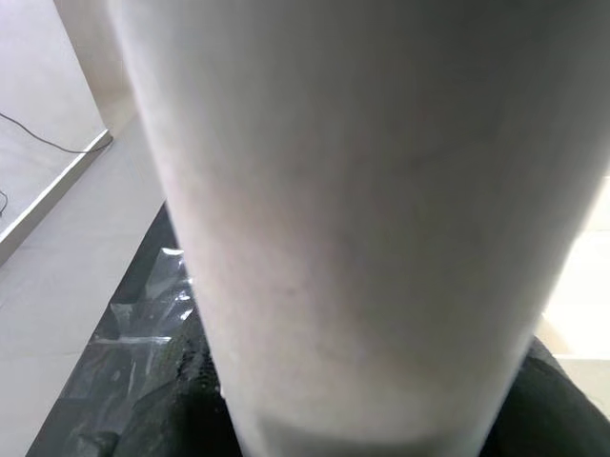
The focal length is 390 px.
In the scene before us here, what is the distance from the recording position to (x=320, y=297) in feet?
0.167

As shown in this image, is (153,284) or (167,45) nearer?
(167,45)

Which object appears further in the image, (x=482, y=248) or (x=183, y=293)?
(x=183, y=293)

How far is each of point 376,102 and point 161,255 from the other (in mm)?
242

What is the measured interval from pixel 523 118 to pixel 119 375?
206mm

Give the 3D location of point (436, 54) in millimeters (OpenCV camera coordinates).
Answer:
(14, -19, 42)

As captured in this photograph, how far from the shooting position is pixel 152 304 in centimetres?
22.5

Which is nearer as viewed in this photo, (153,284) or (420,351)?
(420,351)

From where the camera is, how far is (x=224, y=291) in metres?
0.056

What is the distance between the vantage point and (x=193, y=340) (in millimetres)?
68

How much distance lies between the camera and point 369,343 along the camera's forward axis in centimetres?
5.3

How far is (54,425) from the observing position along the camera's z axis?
176 millimetres

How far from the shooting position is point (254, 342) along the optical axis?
0.187ft

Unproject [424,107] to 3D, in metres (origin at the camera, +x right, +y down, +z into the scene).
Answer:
(0.013, -0.014, 0.043)

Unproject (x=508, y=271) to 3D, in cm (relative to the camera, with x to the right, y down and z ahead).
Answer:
(2.6, 0.6, 5.1)

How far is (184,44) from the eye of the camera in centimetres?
4.5

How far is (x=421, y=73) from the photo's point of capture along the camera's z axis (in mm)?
42

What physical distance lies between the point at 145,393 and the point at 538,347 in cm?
7.0
